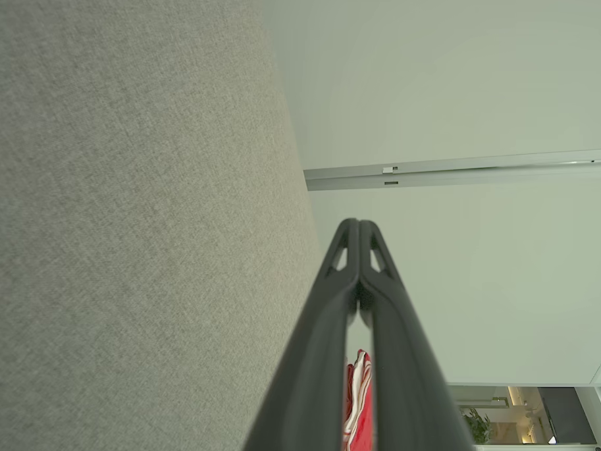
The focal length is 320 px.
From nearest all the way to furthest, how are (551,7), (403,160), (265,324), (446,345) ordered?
(265,324)
(551,7)
(403,160)
(446,345)

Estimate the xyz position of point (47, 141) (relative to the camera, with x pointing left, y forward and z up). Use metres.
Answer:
(0.093, 0.128, 0.031)

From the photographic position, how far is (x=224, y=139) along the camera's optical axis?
235 mm

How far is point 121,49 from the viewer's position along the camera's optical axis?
156mm

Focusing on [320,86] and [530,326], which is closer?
[320,86]

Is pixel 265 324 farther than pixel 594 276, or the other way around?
pixel 594 276

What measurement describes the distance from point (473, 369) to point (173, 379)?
1.330m

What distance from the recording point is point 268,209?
0.300m

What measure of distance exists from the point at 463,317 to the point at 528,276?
0.256 m

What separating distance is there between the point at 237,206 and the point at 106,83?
4.63 inches

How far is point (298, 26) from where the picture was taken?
1.968ft

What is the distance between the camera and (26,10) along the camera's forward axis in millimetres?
118

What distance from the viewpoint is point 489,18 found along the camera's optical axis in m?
0.515

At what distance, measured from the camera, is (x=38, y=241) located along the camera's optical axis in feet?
0.420

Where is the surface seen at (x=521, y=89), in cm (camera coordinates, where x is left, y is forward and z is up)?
(-44.8, 57.6, 27.7)

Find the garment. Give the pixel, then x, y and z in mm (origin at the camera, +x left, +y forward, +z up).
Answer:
(358,409), at (-90, 492, -284)

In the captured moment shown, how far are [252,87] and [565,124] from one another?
0.696 meters

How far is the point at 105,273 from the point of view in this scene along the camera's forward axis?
153 millimetres
